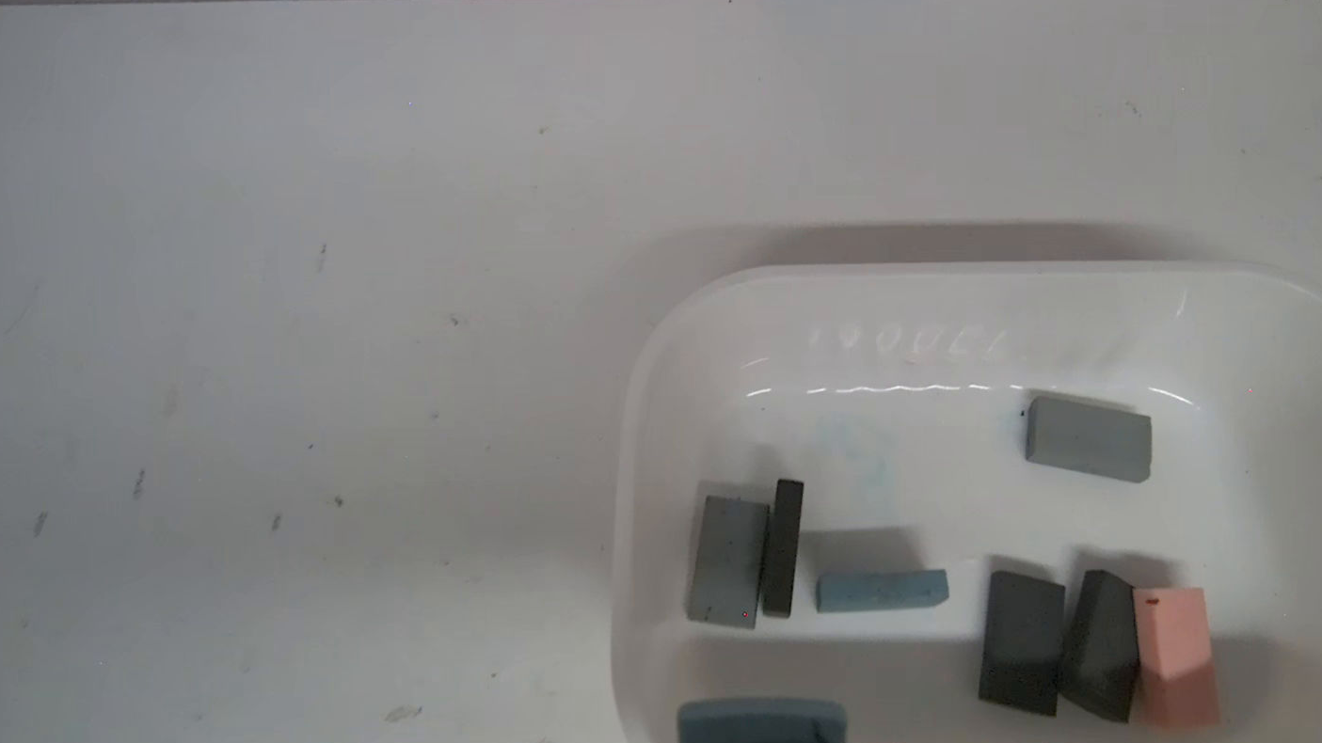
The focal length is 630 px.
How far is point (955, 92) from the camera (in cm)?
31.3
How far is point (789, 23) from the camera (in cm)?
32.9
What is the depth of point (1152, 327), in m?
0.22
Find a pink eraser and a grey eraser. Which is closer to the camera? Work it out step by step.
Pink eraser: at (1179, 692), depth ~ 21.7 cm
Grey eraser: at (1078, 437), depth ~ 24.8 cm
Compare the depths: 21.7 < 24.8
Closer: pink eraser
